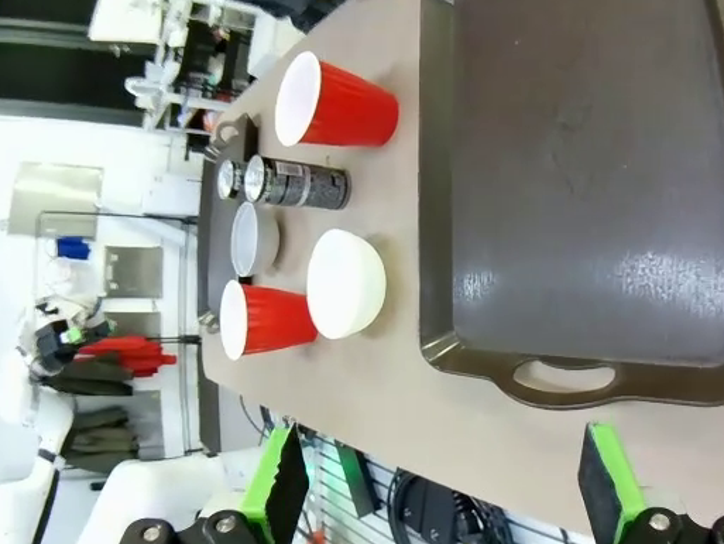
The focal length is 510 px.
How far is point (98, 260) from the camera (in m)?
3.472
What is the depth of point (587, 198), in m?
0.347
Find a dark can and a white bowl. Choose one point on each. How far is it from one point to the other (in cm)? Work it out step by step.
Dark can: pixel (277, 182), depth ≈ 53.3 cm
White bowl: pixel (346, 272), depth ≈ 51.7 cm
Offset in the image plane ≈ 12.8 cm
Depth offset = 53.3 - 51.7 = 1.6 cm
Distance = sqrt(offset in the image plane^2 + depth offset^2) = sqrt(12.8^2 + 1.6^2) = 12.9 cm
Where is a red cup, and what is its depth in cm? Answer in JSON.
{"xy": [326, 105], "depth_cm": 45.6}
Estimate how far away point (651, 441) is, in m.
0.309
